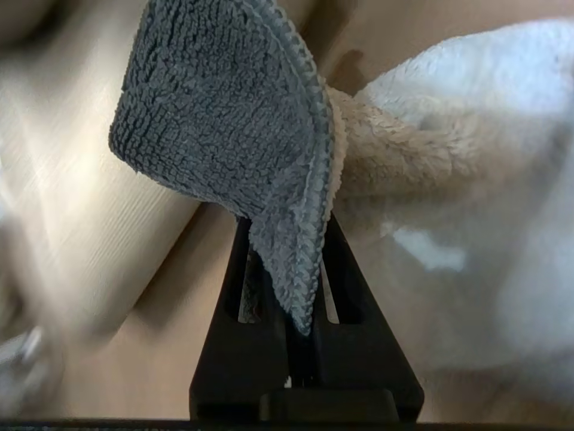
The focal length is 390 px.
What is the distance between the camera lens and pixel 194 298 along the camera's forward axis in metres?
0.363

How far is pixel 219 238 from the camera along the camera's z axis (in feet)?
1.033

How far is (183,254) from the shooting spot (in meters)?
0.355

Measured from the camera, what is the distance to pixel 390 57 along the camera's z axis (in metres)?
0.198

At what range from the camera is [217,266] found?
329mm

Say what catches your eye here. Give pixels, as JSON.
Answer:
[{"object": "cloth", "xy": [240, 131]}]
